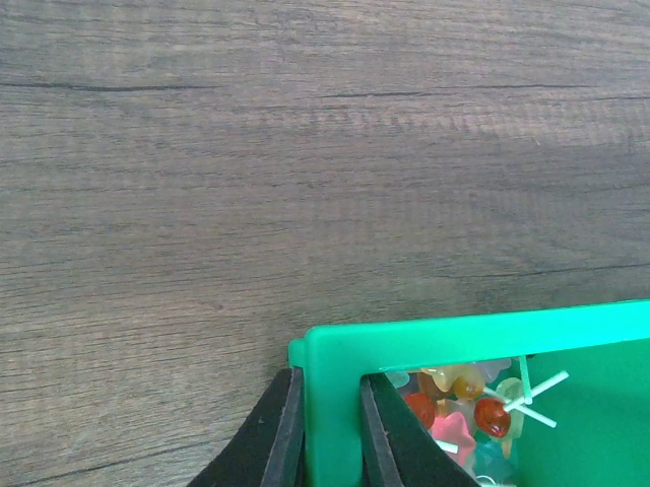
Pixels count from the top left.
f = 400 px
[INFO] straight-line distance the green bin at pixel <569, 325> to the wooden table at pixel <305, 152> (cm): 11.4
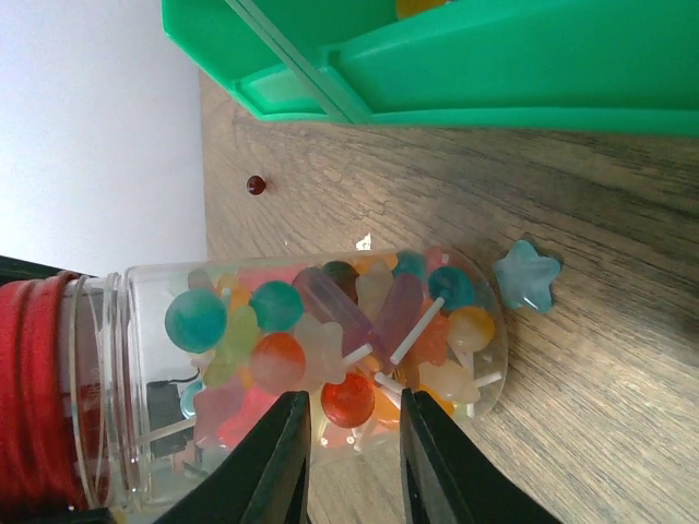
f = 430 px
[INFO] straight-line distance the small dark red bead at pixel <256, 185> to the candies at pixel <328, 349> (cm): 26.4
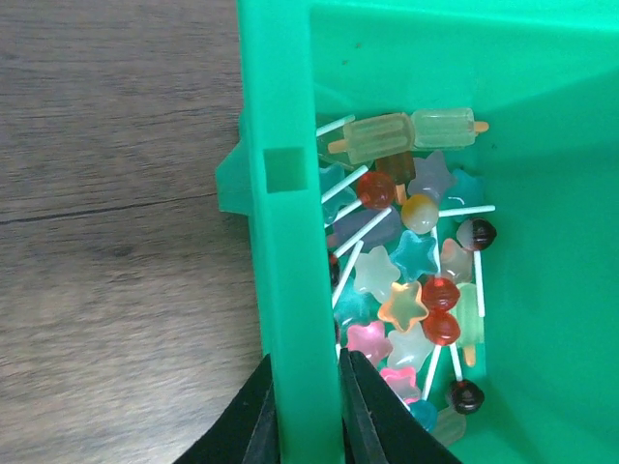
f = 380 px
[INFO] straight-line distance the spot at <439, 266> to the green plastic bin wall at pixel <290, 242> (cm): 10.4
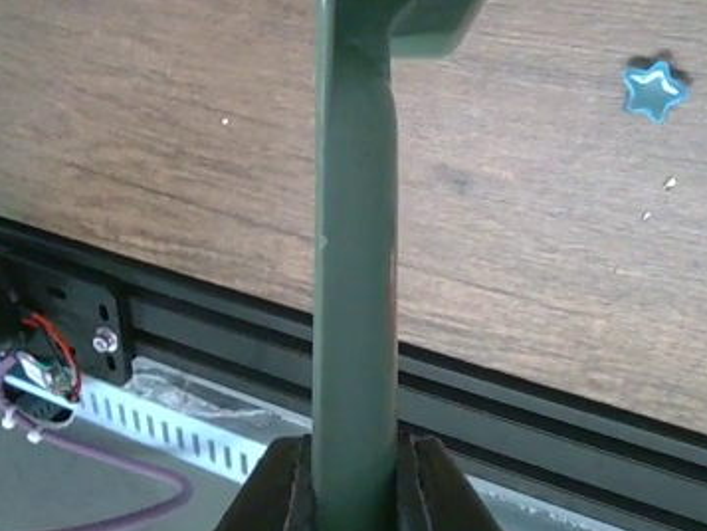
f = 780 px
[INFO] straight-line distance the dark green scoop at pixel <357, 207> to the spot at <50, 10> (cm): 33.4
